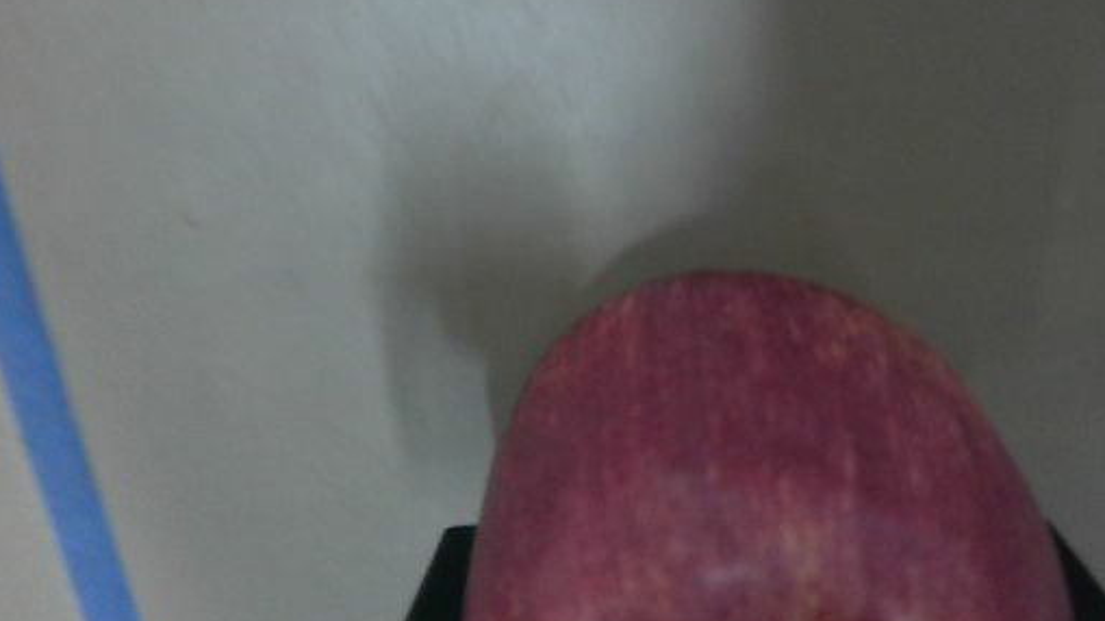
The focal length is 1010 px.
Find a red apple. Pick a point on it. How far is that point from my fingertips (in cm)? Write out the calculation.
Where the fingertips would meet: pixel (741, 560), depth ≈ 16.0 cm
Red apple: pixel (756, 509), depth ≈ 12.5 cm
Forward = object depth − fingertip depth = 12.5 − 16.0 = -3.5 cm
Right of the fingertips ≈ -0.1 cm
Down from the fingertips ≈ -1.9 cm
Distance = √(forward² + right² + down²) = √((-3.5)² + (-0.1)² + (-1.9)²) = 4.0 cm
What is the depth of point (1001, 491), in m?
0.138
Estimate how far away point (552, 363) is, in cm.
16.5
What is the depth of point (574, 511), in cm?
13.0
